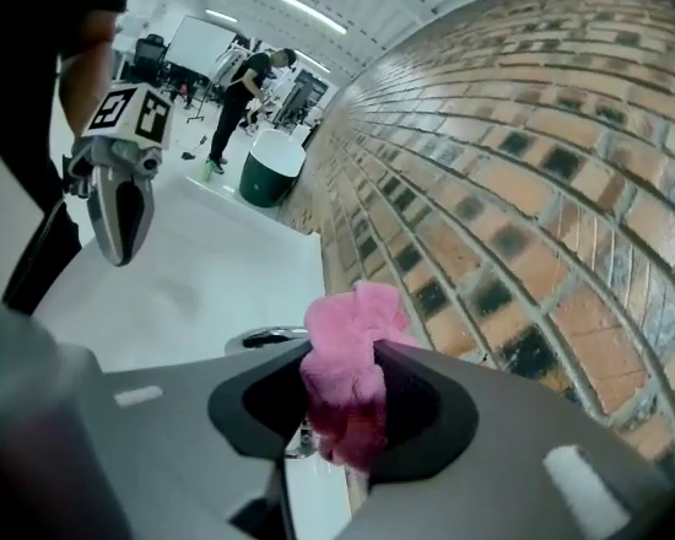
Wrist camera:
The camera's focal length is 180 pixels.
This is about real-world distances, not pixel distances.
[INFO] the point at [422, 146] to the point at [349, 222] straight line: 26.4 cm
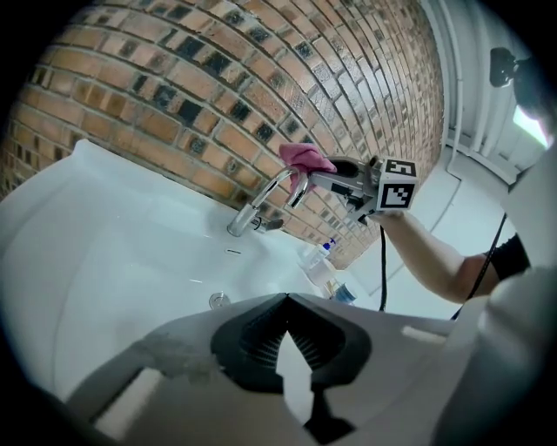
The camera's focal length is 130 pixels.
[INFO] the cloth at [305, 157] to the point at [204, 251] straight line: 31.8 cm
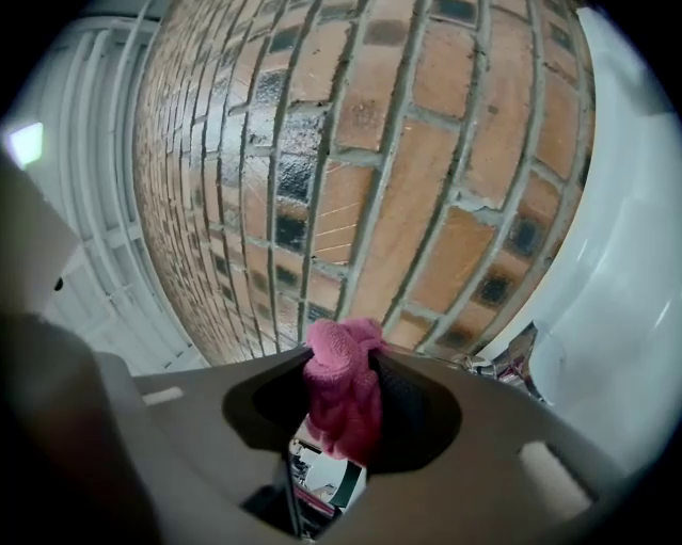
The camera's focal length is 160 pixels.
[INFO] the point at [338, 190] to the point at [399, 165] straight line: 6.1 cm
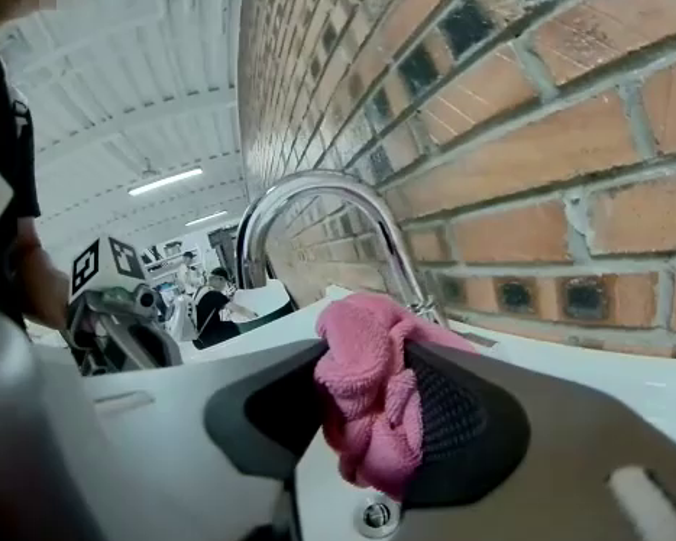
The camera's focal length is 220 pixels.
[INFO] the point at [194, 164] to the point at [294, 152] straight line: 333.9 cm
